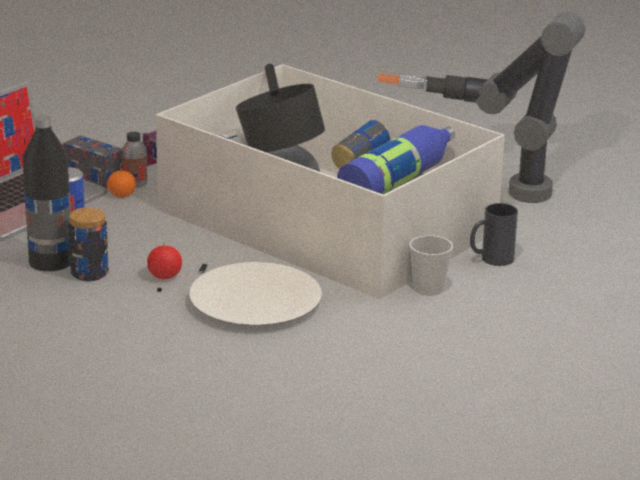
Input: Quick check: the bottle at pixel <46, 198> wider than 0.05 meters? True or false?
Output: true
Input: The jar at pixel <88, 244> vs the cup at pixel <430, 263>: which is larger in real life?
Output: jar
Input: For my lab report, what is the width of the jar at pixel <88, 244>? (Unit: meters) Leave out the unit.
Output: 0.07
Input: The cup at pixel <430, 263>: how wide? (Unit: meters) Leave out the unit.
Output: 0.07
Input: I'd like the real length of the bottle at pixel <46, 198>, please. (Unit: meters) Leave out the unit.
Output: 0.32
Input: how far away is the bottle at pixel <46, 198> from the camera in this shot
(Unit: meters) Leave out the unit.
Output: 3.37
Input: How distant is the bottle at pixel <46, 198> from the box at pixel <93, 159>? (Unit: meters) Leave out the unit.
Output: 0.43
